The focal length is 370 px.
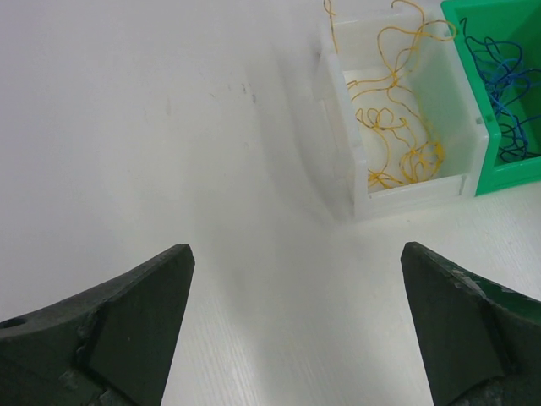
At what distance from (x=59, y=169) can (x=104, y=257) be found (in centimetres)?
9.9

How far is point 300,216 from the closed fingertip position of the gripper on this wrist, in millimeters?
209

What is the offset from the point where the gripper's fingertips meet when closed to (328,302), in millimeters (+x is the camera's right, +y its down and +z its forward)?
(43, 73, 187)

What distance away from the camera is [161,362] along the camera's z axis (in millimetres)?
117

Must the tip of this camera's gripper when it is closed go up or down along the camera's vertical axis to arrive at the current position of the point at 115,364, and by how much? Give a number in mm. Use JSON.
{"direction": "down", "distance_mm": 19}

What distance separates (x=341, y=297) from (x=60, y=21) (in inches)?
16.19

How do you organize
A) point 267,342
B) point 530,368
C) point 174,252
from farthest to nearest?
point 267,342 → point 174,252 → point 530,368

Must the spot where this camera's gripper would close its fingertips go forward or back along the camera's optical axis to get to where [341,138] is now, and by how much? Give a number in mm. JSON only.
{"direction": "forward", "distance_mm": 179}

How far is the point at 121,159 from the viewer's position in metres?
0.37

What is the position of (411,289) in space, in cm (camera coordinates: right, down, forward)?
(5.3, 3.3, 13.3)

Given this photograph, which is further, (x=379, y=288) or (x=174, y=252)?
(x=379, y=288)

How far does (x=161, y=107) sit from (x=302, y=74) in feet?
0.50

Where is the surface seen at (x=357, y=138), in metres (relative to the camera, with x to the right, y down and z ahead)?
(0.072, -0.053, 0.295)

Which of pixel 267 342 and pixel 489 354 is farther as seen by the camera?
pixel 267 342

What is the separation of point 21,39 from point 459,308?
48.1cm

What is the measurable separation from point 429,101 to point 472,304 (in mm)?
319

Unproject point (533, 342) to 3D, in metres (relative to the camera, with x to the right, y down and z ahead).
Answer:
(0.048, 0.025, 0.062)

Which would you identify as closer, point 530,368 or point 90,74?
point 530,368

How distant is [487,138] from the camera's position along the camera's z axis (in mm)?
296

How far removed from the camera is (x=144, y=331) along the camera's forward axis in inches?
4.15

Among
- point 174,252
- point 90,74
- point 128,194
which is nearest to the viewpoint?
point 174,252

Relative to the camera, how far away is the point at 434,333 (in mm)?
110

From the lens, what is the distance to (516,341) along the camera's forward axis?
0.07m

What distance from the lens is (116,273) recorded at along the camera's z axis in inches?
13.49

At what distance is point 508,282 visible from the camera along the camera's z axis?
0.34 meters

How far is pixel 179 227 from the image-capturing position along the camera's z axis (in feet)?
1.16

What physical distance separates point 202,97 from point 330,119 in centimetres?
13.5
